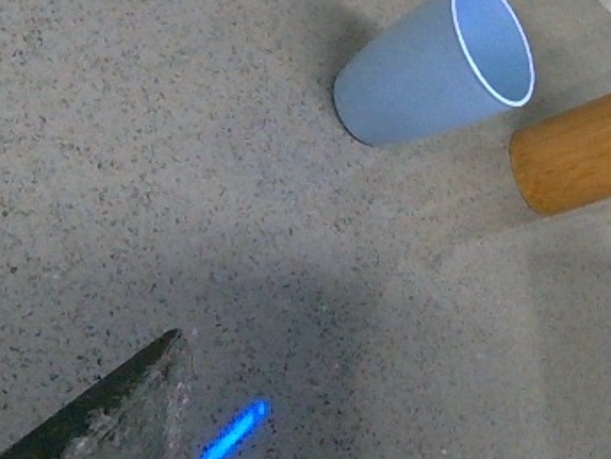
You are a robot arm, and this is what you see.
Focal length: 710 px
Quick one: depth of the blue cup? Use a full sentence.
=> The blue cup lies at roughly 36.1 centimeters from the camera.
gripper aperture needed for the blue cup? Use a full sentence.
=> The blue cup is approximately 6.6 centimeters in width.
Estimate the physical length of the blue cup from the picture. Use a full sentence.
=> The actual length of the blue cup is close to 11.7 centimeters.
